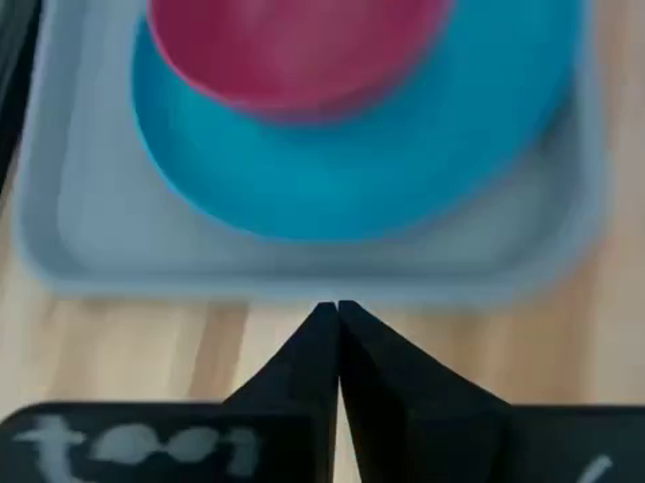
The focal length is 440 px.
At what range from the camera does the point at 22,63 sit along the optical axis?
327 mm

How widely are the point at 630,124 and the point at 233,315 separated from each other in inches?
9.19

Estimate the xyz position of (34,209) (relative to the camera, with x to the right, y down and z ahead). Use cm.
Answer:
(-19.9, -2.2, 28.9)

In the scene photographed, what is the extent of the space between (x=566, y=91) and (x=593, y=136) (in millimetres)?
33

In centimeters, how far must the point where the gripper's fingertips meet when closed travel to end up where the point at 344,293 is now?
11.4

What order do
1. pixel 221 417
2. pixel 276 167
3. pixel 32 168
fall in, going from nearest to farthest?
pixel 221 417, pixel 276 167, pixel 32 168

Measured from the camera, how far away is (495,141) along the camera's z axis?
22.3cm

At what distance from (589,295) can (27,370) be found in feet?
1.117

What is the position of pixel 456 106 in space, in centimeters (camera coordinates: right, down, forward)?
(7.1, -7.3, 23.8)

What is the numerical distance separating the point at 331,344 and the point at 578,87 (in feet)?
0.708

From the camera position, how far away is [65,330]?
28.2 cm

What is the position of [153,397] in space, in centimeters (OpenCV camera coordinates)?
(-10.2, 9.5, 25.7)

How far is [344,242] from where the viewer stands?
24.6cm

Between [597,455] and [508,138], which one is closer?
[597,455]

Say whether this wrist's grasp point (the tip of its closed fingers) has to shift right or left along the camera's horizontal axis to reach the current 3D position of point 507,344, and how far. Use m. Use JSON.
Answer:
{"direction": "right", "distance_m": 0.085}

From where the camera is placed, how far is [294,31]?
0.257 metres

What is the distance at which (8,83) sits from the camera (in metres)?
0.321

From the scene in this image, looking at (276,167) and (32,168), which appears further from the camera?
(32,168)

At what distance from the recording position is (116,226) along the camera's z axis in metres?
0.288

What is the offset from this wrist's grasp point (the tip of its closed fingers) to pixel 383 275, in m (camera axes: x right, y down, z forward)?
(0.028, -0.002, 0.127)

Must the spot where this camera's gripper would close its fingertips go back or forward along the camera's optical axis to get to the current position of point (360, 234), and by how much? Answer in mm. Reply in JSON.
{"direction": "forward", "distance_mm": 112}

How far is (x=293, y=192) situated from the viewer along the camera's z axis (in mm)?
247

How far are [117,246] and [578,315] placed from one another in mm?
271

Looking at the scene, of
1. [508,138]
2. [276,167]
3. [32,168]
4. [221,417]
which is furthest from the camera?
[32,168]

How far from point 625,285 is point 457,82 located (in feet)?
0.430

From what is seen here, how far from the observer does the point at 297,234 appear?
0.751 feet

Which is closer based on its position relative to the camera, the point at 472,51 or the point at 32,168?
the point at 472,51
